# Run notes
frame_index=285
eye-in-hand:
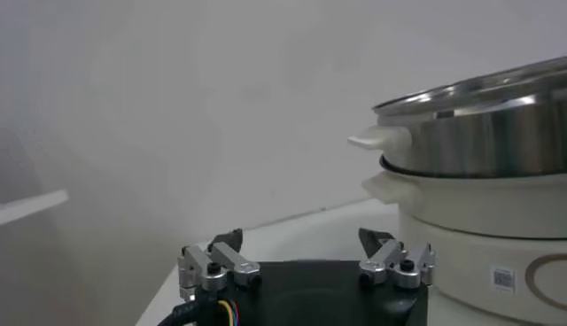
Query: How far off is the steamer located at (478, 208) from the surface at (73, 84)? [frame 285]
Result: 75.8 cm.
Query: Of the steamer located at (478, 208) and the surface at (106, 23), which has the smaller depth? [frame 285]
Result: The steamer located at (478, 208).
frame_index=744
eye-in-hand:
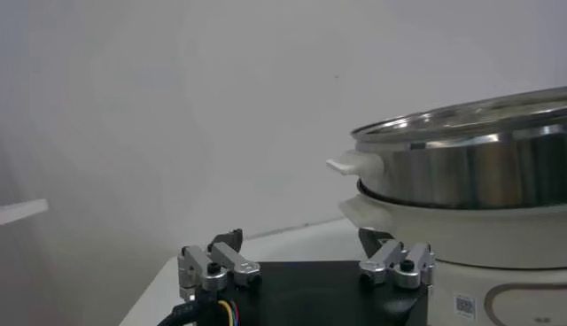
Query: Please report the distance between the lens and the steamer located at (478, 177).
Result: 23.8 cm.
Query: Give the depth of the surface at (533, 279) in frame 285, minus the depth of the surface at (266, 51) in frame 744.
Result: -39.9 cm.
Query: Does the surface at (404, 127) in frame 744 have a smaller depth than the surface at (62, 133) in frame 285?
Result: Yep.
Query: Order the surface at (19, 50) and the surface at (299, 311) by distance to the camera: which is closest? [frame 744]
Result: The surface at (299, 311).
